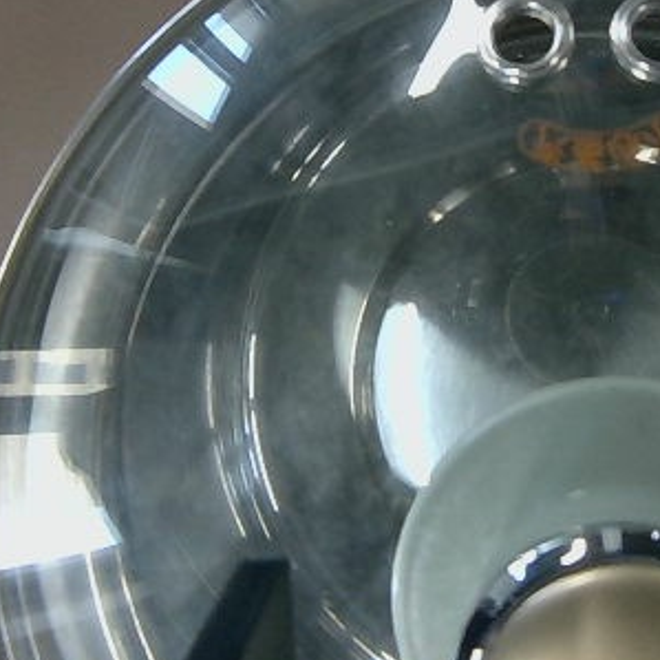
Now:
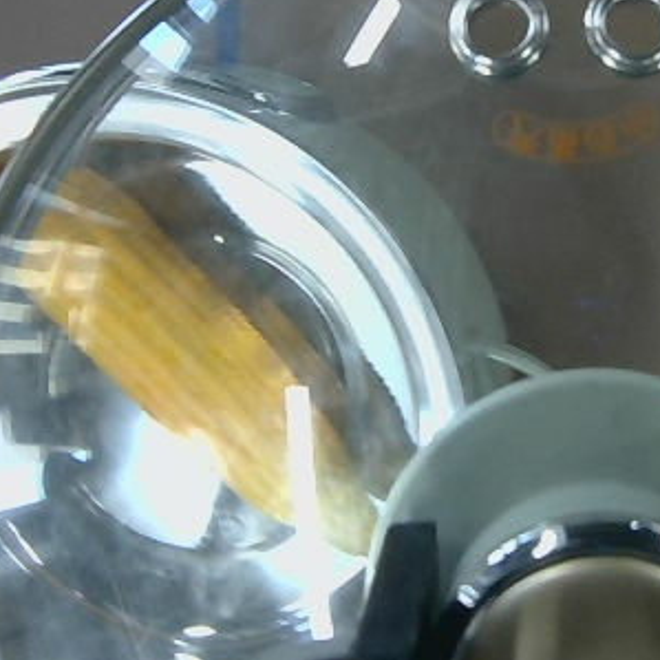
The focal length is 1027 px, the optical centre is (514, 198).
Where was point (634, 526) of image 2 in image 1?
moved
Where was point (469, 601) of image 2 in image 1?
moved
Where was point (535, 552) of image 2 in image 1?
moved
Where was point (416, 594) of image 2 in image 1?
on the gripper
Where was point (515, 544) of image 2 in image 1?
moved
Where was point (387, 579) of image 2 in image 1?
on the gripper
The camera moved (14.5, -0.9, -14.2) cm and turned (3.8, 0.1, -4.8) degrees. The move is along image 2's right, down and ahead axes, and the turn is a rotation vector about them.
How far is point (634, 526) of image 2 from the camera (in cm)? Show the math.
Same point in image 1: it moved, so can't triangulate
Depth by eye ≈ 13.6 cm
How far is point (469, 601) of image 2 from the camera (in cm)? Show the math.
Same point in image 1: it moved, so can't triangulate
Depth by eye ≈ 13.3 cm
